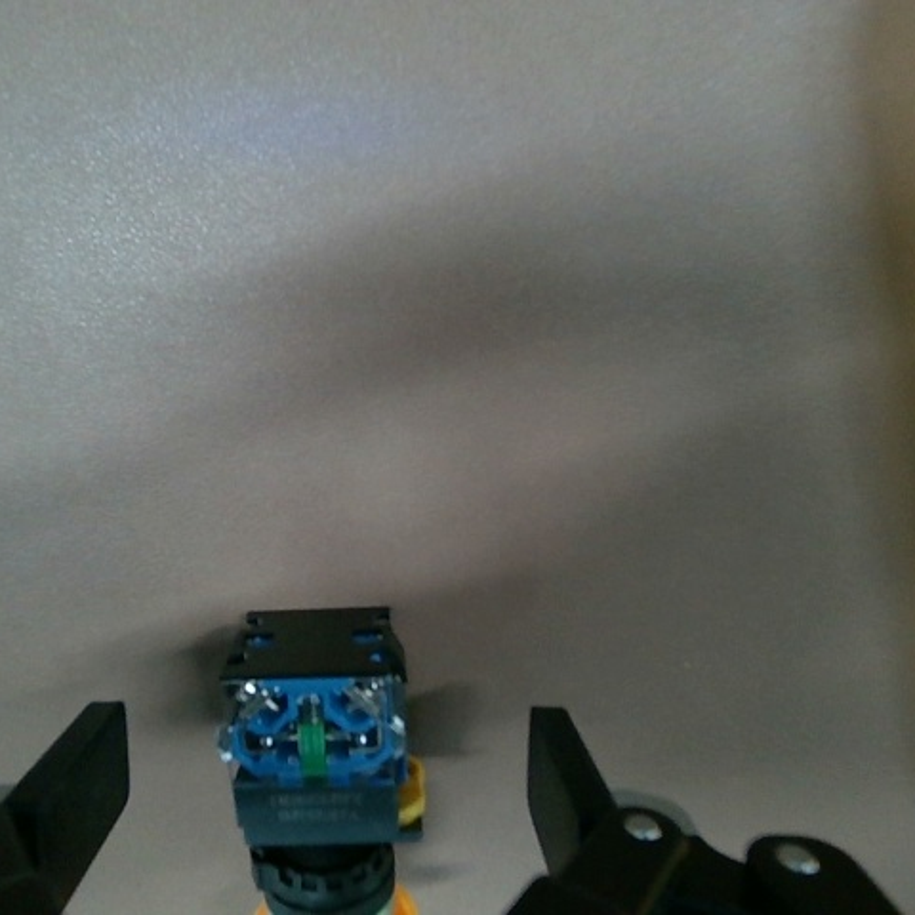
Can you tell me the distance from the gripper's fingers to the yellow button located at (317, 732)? 0.028 meters.
